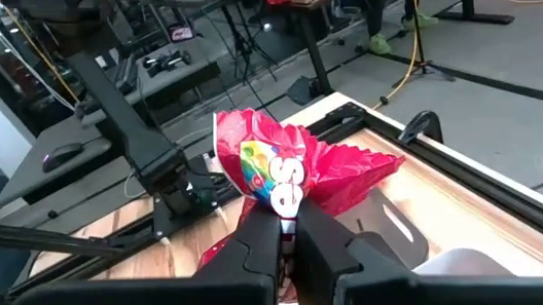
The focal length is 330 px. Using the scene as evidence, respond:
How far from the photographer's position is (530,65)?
6.845 ft

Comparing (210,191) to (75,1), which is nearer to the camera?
(75,1)

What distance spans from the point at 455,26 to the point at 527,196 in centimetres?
306.3

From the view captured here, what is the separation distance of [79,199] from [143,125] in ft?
9.391

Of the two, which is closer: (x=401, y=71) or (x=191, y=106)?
(x=401, y=71)

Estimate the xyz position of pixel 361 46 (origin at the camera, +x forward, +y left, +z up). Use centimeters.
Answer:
(316.2, -83.9, 99.2)

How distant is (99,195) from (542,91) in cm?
319.8

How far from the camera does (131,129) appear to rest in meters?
0.515

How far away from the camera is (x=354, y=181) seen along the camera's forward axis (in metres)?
0.110

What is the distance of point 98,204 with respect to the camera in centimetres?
269.8

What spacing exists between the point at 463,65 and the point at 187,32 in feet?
6.465

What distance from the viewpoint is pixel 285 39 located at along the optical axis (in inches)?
139.44

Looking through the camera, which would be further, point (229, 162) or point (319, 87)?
point (319, 87)

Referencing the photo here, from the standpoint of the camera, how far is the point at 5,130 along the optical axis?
9.256ft

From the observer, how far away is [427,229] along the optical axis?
1.346 feet

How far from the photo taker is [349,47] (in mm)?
3341

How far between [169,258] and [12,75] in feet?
10.988

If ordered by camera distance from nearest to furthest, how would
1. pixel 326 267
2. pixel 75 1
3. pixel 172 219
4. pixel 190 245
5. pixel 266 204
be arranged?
pixel 326 267
pixel 266 204
pixel 75 1
pixel 190 245
pixel 172 219

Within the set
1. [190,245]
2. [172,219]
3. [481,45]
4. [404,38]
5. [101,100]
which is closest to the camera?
[101,100]

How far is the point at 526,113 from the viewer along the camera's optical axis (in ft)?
5.813

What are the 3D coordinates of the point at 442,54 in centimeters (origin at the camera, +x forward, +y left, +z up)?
(258.4, -129.8, 74.3)

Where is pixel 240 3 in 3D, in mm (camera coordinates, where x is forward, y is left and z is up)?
(3338, 318, 1500)

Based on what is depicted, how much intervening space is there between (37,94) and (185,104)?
4.606 ft
